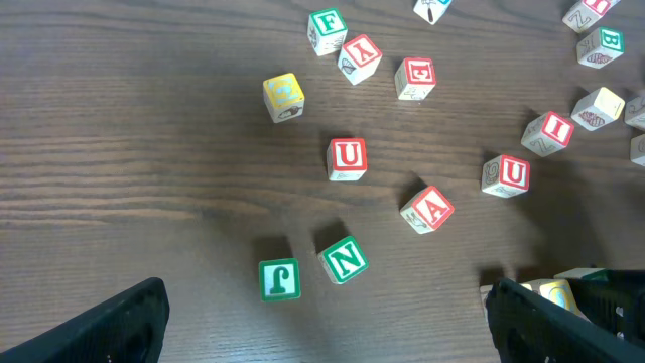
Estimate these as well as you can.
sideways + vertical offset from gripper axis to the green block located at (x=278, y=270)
left by 3.5 centimetres, then down by 10.0 centimetres
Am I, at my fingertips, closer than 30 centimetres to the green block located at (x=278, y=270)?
yes
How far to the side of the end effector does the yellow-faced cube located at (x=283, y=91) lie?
left by 3.7 centimetres
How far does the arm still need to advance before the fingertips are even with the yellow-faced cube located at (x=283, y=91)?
roughly 23.1 centimetres
